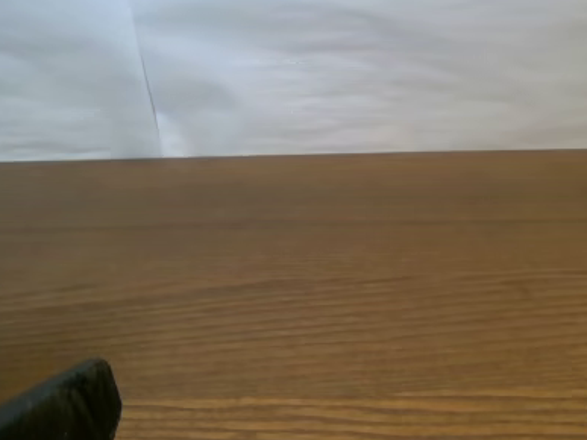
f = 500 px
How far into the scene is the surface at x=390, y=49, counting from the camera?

roughly 22 inches

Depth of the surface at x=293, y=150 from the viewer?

roughly 25 inches

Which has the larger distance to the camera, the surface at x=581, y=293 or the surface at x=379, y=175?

the surface at x=379, y=175

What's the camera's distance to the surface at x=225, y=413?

roughly 12 inches

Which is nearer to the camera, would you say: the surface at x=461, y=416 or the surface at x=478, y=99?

the surface at x=461, y=416

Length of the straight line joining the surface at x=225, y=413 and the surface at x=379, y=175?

roughly 14 inches

